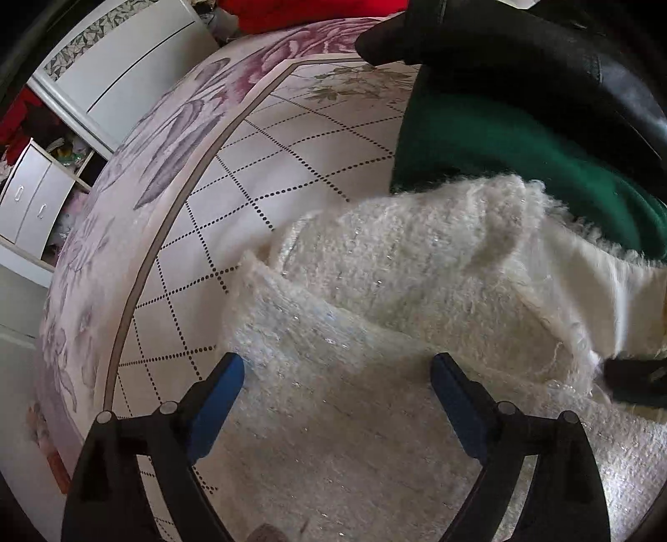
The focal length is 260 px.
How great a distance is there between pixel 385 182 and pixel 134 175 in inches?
20.10

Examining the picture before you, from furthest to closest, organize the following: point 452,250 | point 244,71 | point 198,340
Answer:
point 244,71, point 198,340, point 452,250

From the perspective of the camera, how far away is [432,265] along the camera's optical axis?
0.436 feet

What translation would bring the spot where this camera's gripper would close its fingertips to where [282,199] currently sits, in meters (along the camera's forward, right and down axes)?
(0.088, -0.045, -0.109)

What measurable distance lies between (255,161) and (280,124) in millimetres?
68

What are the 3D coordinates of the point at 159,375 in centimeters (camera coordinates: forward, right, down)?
(19.2, -16.5, 8.7)

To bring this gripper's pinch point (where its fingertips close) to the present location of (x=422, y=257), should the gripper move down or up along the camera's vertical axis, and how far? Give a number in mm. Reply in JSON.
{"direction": "up", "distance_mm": 49}

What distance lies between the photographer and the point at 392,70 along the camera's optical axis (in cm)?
27.6

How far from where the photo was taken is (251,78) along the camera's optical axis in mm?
390

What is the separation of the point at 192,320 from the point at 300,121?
251 mm

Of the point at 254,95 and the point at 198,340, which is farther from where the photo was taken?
the point at 254,95

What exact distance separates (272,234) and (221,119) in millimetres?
300

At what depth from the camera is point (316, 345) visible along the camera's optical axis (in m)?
0.13

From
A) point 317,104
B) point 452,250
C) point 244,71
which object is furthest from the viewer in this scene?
point 244,71

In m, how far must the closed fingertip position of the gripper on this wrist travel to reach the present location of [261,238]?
0.12

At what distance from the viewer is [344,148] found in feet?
0.74

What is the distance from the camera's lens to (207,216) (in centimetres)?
24.0

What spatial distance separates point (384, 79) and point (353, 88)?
0.05 m

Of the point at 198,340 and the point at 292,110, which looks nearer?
the point at 198,340

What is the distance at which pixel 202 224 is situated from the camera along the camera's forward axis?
0.24 m

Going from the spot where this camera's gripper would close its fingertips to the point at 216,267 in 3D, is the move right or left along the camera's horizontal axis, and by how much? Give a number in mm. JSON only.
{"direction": "left", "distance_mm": 104}

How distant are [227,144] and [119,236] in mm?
238

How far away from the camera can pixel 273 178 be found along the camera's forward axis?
23.3cm

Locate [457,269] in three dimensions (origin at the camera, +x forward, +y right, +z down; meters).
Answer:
(0.130, 0.069, -0.007)

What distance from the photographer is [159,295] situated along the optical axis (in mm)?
223

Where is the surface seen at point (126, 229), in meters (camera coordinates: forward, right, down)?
(0.308, -0.333, -0.086)

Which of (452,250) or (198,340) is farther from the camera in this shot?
(198,340)
